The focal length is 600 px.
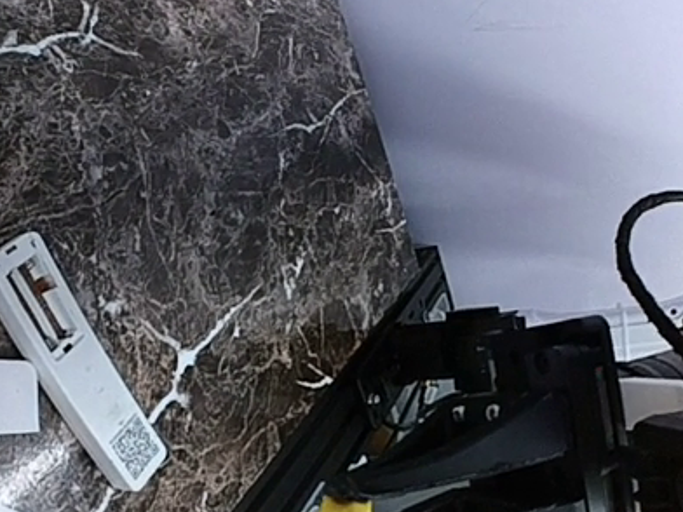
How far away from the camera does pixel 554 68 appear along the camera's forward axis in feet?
2.186

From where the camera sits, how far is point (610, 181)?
27.05 inches

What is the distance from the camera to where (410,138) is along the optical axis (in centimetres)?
77.2

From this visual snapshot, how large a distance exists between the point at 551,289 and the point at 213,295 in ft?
1.701

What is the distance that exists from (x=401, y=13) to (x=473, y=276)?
365 mm

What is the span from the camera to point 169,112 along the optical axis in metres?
0.398

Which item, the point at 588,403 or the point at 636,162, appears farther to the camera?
the point at 636,162

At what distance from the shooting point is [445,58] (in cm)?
71.6

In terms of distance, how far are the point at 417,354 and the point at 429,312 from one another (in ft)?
0.515

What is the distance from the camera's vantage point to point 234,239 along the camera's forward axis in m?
0.443

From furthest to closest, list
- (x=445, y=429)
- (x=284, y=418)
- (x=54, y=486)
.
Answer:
(x=284, y=418)
(x=54, y=486)
(x=445, y=429)

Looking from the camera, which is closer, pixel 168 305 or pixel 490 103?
pixel 168 305

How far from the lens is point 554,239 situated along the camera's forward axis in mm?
744

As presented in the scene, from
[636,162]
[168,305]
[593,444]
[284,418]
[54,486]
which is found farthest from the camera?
[636,162]

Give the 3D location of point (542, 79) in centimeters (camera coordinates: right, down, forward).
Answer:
(24.0, -21.8, 67.7)

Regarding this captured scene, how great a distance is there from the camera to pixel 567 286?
0.760 m

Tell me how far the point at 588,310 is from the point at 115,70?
656 mm

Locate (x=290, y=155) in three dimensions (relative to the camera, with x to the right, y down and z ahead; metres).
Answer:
(-0.046, -0.089, 0.527)

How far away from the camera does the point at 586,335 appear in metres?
0.189

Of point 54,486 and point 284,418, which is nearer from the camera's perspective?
point 54,486

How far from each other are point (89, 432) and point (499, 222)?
60.7 centimetres

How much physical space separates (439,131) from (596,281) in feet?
0.933

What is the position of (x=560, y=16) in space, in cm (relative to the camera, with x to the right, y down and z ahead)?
(25.4, -28.9, 64.0)
